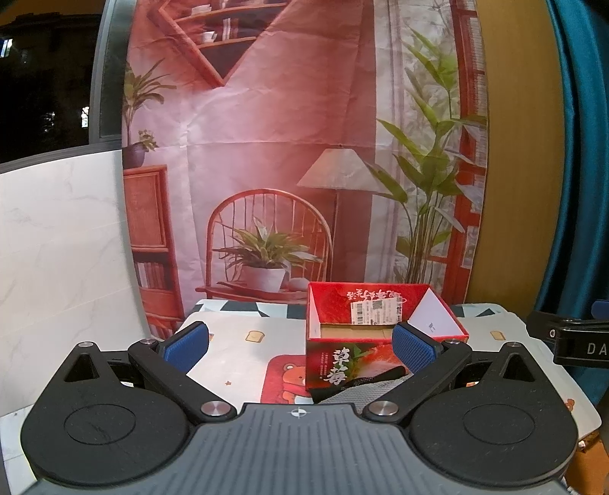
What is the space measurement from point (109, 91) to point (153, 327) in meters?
1.029

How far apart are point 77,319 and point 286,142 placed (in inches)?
41.78

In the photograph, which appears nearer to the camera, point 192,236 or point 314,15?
point 314,15

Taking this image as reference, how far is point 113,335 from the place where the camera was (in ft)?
3.376

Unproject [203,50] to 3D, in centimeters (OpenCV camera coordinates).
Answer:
(-29.7, -61.7, 65.4)

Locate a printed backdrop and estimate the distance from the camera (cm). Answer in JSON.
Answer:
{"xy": [289, 152], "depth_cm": 76.4}

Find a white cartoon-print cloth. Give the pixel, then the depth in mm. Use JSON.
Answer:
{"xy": [244, 343], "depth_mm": 624}

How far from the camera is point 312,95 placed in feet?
2.310

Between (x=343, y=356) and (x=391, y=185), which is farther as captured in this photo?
(x=391, y=185)

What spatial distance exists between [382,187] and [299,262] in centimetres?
33.6

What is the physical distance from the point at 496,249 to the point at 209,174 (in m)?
0.939

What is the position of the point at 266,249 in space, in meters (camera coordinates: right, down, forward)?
(-0.107, -0.019, 0.865)

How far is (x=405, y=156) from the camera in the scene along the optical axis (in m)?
0.747

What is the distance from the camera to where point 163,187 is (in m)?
0.810

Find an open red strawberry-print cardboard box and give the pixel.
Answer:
[385,335]

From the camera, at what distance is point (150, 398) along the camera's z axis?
0.058m

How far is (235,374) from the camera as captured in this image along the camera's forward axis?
0.523m

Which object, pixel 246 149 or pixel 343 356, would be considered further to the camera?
pixel 246 149

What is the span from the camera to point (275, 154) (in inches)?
30.20

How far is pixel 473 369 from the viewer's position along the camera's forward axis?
0.271 feet

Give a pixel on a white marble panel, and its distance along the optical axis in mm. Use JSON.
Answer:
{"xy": [57, 248], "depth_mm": 775}
